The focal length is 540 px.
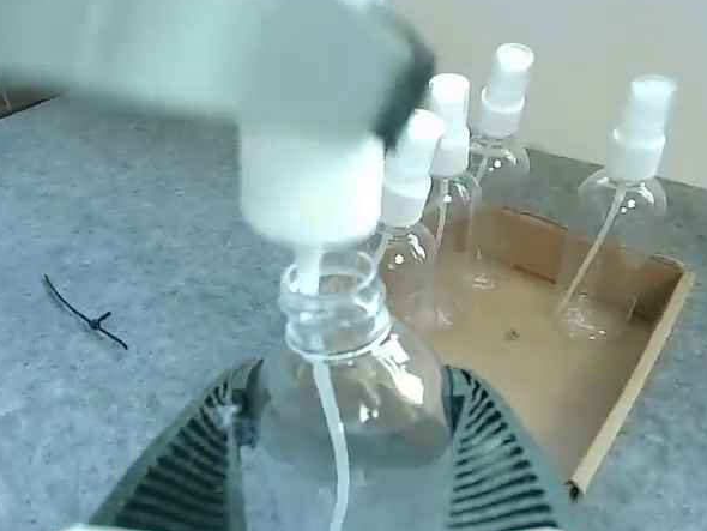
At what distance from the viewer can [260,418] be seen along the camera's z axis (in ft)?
0.350

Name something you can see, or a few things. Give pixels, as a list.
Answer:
- black cable tie (90, 321)
- clear bottle (339, 405)

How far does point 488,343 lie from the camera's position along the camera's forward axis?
0.302 meters

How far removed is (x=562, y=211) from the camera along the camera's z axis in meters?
0.404

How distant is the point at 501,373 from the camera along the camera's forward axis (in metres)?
0.284

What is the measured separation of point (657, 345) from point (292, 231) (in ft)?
0.724

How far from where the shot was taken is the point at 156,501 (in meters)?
0.083

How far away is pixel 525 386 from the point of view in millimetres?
277

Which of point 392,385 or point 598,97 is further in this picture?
point 598,97

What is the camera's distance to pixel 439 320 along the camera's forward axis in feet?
1.041

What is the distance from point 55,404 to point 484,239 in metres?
0.254

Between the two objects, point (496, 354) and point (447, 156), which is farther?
point (496, 354)

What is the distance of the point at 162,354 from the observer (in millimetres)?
314

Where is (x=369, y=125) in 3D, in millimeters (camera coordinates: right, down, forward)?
(2, -20, 77)

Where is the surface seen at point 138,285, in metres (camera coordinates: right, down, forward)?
(-0.143, 0.014, 0.364)

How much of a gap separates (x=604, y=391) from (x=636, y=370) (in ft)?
0.148

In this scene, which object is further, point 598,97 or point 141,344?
point 598,97

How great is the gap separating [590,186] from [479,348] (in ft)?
0.338
